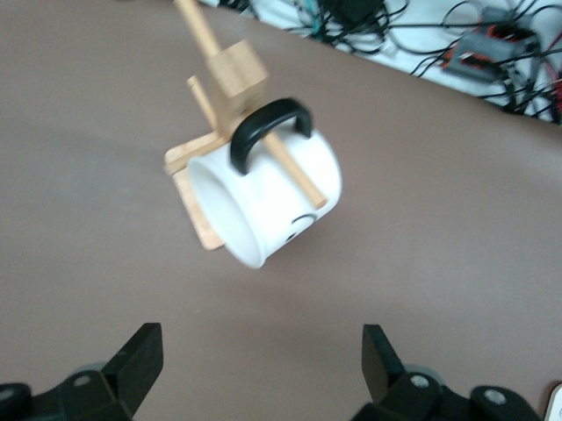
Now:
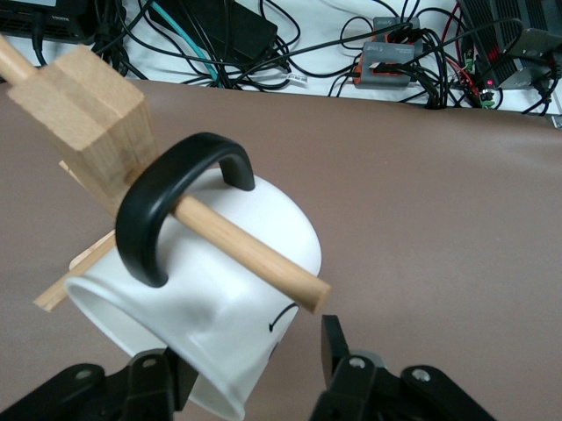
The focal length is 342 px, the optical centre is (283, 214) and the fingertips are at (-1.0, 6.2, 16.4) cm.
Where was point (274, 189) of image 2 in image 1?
[324, 140]
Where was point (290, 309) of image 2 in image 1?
[307, 217]
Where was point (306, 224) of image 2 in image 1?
[336, 169]
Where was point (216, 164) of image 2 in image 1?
[294, 117]
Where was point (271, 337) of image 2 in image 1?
[291, 227]
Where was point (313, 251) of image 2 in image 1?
[335, 187]
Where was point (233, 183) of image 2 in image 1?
[300, 130]
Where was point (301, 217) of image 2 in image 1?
[335, 163]
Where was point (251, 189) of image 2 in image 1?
[308, 139]
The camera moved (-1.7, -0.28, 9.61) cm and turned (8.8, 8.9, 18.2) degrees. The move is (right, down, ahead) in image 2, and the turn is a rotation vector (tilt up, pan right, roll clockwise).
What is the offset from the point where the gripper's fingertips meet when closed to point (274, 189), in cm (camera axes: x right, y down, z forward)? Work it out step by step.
Same point in image 1: (324, 140)
Lens distortion: small
Corrected for the turn = (324, 140) rotated by (-8.8, -8.9, -18.2) degrees = (255, 192)
Shift in x = 255 - 274 = -19 px
Pixels from centre = 255 - 283 = -28 px
Depth = (focal length * move right - pixels from centre * move ahead) / shift = (342 * (-1.7) - (-28) * 9.61) / (-19) = (-581.4 - (-269.08)) / (-19) = -312.32 / (-19) = 16.4 cm
Right of the camera = (x - centre x) * depth / focal length = (274 - 283) * 16.4 / 342 = -0.4 cm
Down from the camera = (y - centre y) * depth / focal length = (189 - 214) * 16.4 / 342 = -1.2 cm
Offset = (right, down, depth) - fingertips = (-0.4, -1.2, 16.4) - (-1.0, 6.2, 16.4) = (0.6, -7.4, 0.0) cm
Between the fingers? no
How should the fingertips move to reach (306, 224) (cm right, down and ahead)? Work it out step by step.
Same point in image 1: (336, 169)
Lens distortion: small
Corrected for the turn = (336, 169) rotated by (-8.8, -8.9, -18.2) degrees = (275, 216)
Shift in x = 275 - 306 = -31 px
Pixels from centre = 275 - 283 = -8 px
Depth = (focal length * move right - pixels from centre * move ahead) / shift = (342 * (-1.7) - (-8) * 9.61) / (-31) = (-581.4 - (-76.88)) / (-31) = -504.52 / (-31) = 16.3 cm
Right of the camera = (x - centre x) * depth / focal length = (306 - 283) * 16.3 / 342 = 1.1 cm
Down from the camera = (y - centre y) * depth / focal length = (224 - 214) * 16.3 / 342 = 0.5 cm
Offset = (right, down, depth) - fingertips = (1.1, 0.5, 16.3) - (-1.0, 6.2, 16.4) = (2.1, -5.7, -0.1) cm
Between the fingers? no
